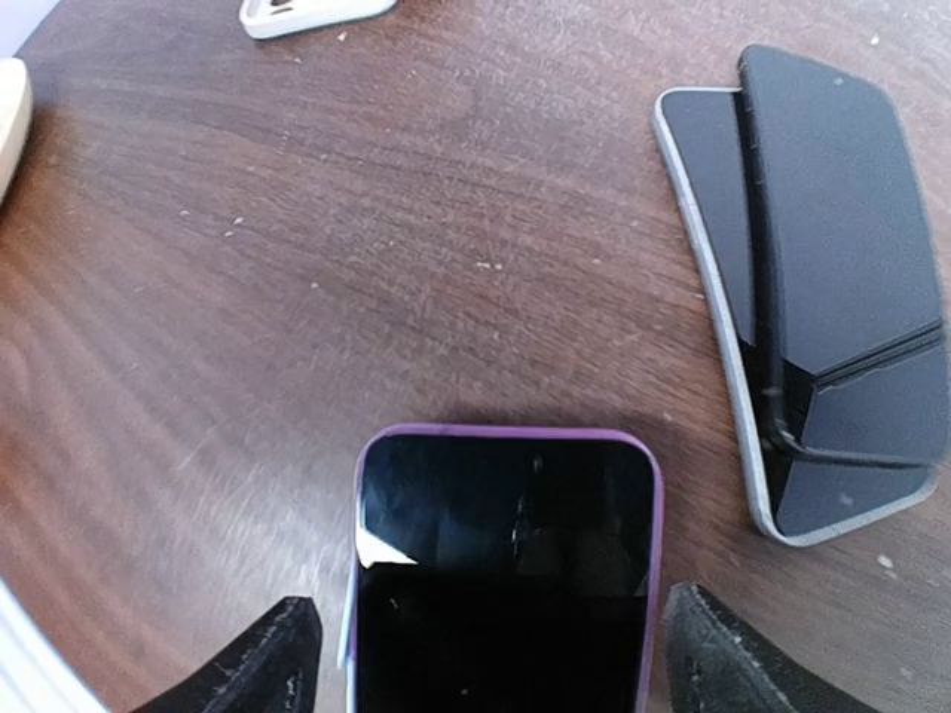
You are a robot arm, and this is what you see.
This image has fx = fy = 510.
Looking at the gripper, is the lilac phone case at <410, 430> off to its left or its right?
Left, judging by the image.

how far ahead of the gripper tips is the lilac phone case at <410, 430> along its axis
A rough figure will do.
Looks like 4cm.

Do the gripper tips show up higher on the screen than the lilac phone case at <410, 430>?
No.

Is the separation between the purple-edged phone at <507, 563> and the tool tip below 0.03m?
Yes.

